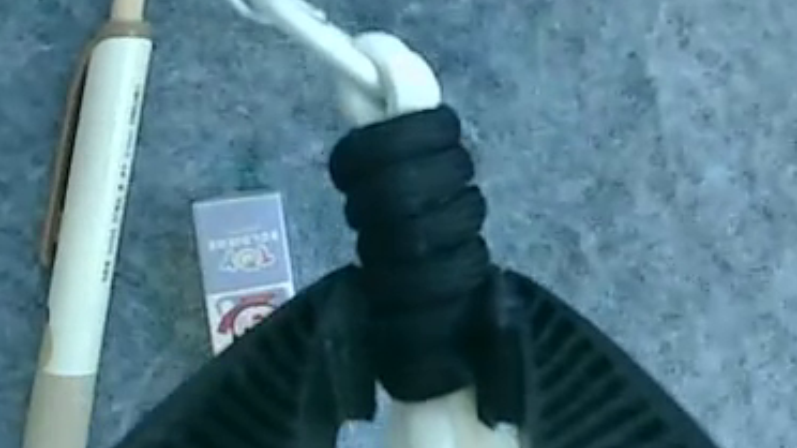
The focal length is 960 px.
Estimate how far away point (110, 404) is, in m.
0.19
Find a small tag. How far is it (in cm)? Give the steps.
Position in the image: (238, 228)
Edge pixels: (203, 277), (290, 265)
Apparent span = √((290 − 203)² + (277 − 265)²) = 88 px
Actual span ≈ 1.7 cm
Distance = focal length × actual span / apparent span = 960 × 1.7 / 88 = 18.5 cm
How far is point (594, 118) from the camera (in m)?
0.20
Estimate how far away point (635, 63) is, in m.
0.21
